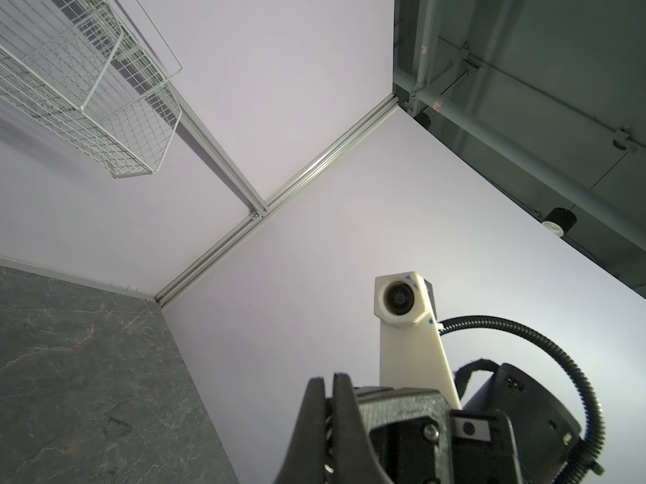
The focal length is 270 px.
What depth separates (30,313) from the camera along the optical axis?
0.439 meters

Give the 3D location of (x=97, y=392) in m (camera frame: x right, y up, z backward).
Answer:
(-0.368, -0.229, -0.445)

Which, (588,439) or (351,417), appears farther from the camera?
(588,439)

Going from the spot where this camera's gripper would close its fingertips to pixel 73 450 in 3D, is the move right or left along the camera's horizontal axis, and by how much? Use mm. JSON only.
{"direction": "left", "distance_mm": 332}

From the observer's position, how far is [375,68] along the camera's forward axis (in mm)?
786

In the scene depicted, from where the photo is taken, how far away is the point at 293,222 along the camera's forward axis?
2.762ft

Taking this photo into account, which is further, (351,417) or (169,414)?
(169,414)

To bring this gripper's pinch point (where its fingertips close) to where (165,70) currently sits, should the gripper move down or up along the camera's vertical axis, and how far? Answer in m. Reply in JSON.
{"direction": "up", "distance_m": 0.308}

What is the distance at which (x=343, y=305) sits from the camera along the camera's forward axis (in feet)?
2.394

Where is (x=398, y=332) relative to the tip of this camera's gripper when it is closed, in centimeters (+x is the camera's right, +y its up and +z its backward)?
(5.3, -0.8, -9.3)

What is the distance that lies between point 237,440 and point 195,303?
1.157 ft

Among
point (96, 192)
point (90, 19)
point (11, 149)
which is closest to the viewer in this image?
point (90, 19)

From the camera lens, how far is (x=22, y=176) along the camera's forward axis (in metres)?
0.427

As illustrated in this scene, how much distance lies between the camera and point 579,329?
2.042 feet

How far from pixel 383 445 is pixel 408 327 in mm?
69

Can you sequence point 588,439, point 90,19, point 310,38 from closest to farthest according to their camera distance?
point 588,439 < point 90,19 < point 310,38

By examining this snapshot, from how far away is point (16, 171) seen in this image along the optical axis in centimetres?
41.9

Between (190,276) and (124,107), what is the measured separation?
497mm

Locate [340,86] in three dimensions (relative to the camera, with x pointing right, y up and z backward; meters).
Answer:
(0.049, 0.397, -0.738)

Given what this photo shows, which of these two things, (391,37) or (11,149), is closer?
(11,149)

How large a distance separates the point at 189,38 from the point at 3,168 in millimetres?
335

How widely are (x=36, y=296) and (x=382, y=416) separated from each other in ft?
2.053

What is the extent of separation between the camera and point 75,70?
0.379 meters

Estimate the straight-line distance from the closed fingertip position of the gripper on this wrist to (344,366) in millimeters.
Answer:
633

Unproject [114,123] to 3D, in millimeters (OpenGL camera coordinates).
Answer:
(-333, 177, -431)

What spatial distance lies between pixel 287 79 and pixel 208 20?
7.96 inches

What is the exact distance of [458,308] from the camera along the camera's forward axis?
68.3 cm
